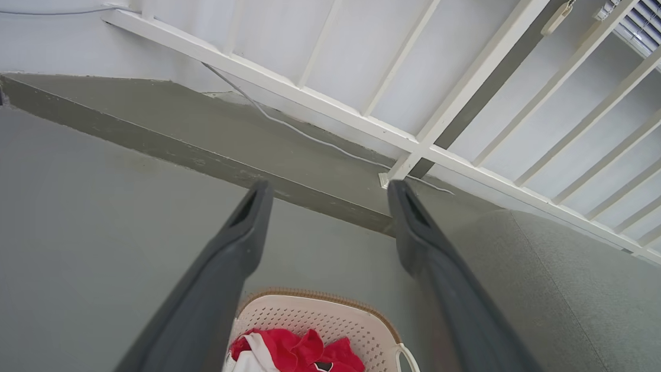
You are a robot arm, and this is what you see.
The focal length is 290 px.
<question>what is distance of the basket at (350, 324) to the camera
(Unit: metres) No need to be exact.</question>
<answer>0.53 m</answer>
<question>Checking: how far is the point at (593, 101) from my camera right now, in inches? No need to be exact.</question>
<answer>37 in</answer>
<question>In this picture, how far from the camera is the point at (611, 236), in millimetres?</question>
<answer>1067 mm</answer>
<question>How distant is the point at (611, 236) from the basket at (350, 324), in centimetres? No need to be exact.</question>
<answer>114 cm</answer>
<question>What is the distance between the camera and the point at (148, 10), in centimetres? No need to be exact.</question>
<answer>61 cm</answer>
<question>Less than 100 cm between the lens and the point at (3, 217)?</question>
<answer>Yes</answer>
